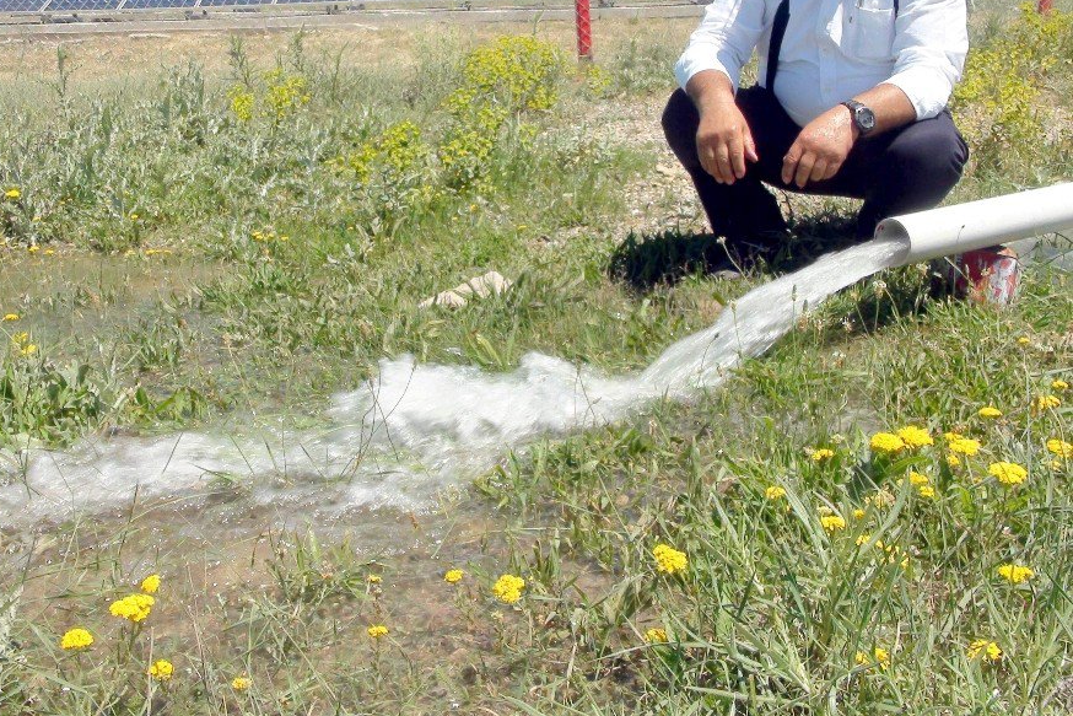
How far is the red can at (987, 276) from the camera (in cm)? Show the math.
Opposite edges: (955, 279), (1020, 279)
Actual span ≈ 15.4 cm
Span in pixels = 1020 - 955 = 65 px
Focal length ≈ 1180 px
Depth = focal length · actual span / span in pixels = 1180 · 15.4 / 65 = 279.6 cm
